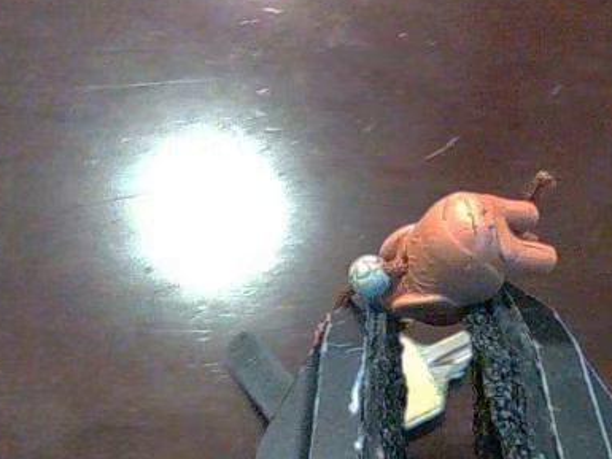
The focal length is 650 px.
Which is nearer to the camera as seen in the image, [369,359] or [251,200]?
[369,359]

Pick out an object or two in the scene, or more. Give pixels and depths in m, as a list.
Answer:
- orange charm (461, 256): 0.084 m

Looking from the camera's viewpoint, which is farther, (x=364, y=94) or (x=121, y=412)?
(x=364, y=94)

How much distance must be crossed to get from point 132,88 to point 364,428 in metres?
0.124

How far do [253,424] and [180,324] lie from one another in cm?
2.7

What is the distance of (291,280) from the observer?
0.144m

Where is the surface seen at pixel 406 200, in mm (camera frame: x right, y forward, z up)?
(24, 152, 7)

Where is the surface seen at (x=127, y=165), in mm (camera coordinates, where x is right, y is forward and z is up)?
(-43, 159, 15)

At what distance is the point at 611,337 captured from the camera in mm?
135

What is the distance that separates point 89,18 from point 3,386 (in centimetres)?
10.2

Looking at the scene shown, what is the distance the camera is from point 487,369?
0.263 ft

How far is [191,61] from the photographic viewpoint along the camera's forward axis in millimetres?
175

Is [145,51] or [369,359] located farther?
[145,51]

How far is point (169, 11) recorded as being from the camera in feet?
0.601

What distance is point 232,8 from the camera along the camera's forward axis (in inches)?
7.23

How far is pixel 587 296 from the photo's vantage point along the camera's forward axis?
0.141 meters

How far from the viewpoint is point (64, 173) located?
15.8 cm

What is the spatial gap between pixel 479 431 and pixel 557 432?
0.043 feet
